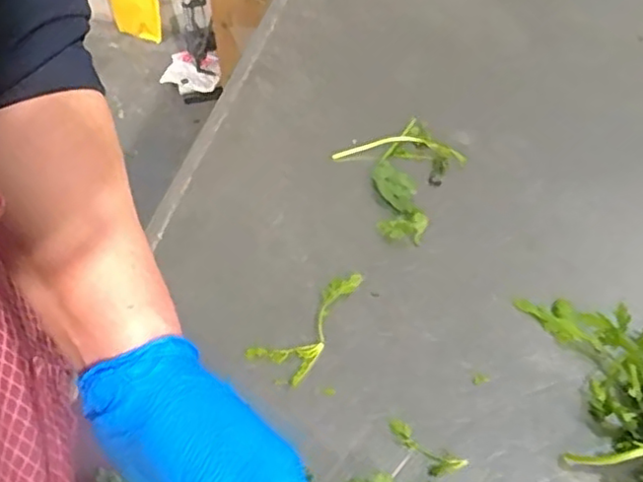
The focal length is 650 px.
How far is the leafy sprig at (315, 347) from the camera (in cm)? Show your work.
Edge pixels: (252, 359), (358, 273)
True span ≈ 11.1 cm
Span in pixels = √((358 - 252)² + (359 - 273)²) = 136 px
Depth = focal length × true span / span in pixels = 650 × 11.1 / 136 = 53.1 cm
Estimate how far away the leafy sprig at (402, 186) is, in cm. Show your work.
Edge pixels: (355, 145), (419, 243)
True span ≈ 10.9 cm
Span in pixels = √((419 - 355)² + (243 - 145)²) = 117 px
Depth = focal length × true span / span in pixels = 650 × 10.9 / 117 = 60.6 cm
